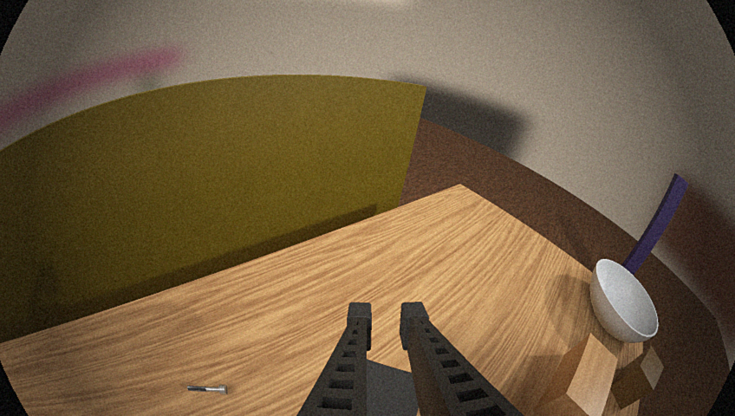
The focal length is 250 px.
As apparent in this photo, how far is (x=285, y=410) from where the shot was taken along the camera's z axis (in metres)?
0.14

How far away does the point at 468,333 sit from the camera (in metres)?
0.22

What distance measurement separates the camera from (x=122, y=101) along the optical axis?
0.18 meters

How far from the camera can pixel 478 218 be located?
1.343 ft

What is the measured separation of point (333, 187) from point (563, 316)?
472 mm

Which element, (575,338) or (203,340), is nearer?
(203,340)

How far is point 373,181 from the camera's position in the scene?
58.2 cm

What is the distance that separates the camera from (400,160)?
607 millimetres

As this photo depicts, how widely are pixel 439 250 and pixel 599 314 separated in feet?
0.86

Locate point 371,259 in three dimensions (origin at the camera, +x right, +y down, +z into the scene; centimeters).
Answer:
(0.5, 6.2, 29.3)

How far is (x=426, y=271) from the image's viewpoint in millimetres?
288

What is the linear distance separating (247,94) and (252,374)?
13.41 inches

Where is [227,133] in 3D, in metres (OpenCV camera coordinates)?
(-0.204, -0.108, 0.311)

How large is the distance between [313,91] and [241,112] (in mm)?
122

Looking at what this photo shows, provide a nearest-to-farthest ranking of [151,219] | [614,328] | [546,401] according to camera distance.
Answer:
[546,401] < [614,328] < [151,219]

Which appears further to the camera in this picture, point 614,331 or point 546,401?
point 614,331

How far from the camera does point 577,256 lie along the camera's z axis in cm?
175.7
